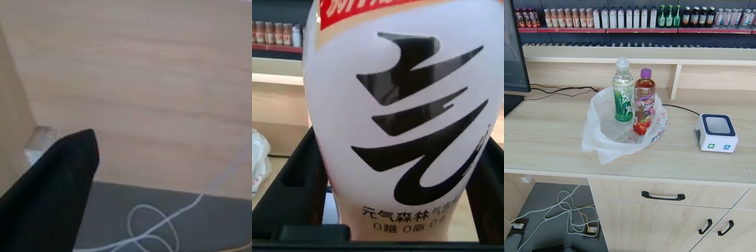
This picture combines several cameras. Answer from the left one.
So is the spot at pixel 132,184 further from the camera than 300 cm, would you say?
no
